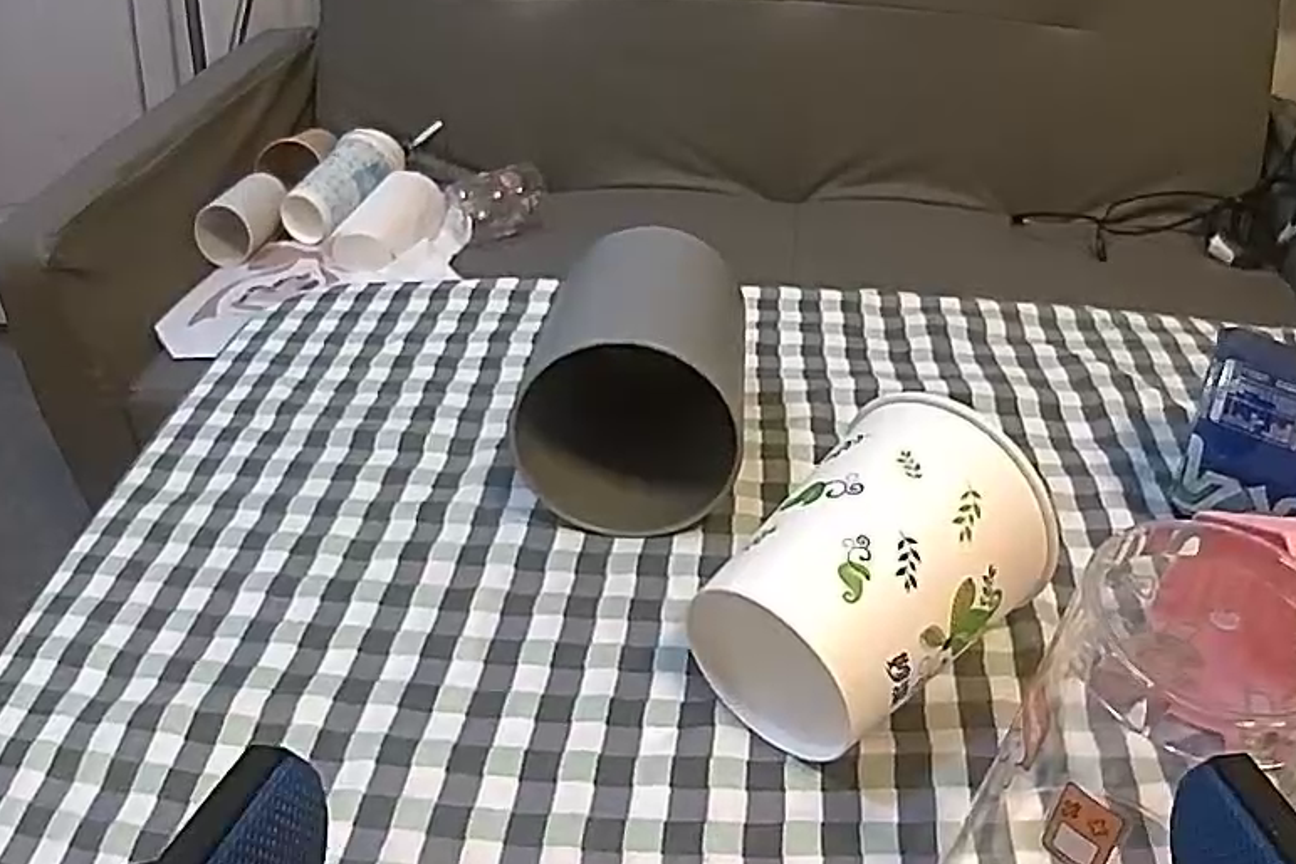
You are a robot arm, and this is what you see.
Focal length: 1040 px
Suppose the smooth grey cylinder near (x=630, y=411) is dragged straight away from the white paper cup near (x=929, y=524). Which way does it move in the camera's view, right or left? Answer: left
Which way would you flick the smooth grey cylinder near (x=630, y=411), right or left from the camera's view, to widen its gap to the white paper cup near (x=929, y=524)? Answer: left
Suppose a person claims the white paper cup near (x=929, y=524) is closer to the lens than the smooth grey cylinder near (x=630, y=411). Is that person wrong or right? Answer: right
